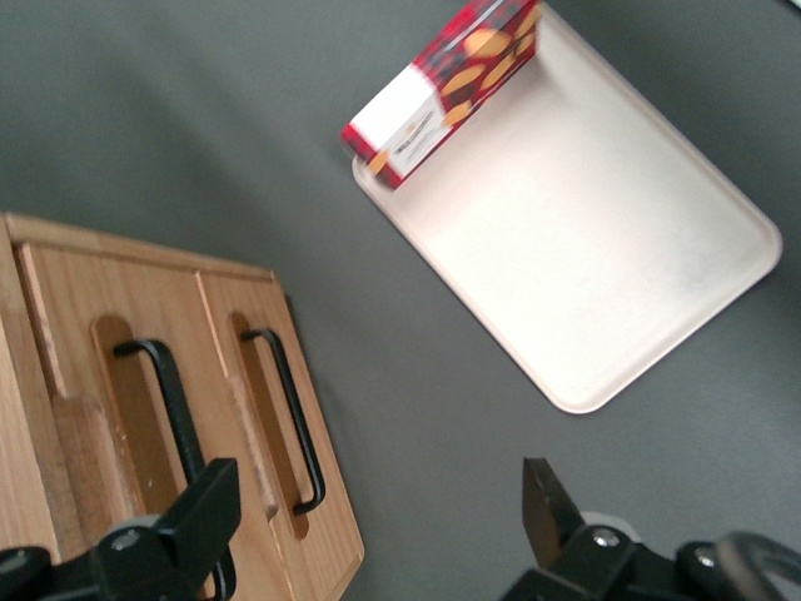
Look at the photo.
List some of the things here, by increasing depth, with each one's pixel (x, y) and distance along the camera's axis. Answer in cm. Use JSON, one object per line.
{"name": "wooden cabinet", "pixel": [88, 446], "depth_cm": 26.2}
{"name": "red cracker box", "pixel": [488, 40], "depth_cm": 42.2}
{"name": "white tray", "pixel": [578, 226], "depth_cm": 50.1}

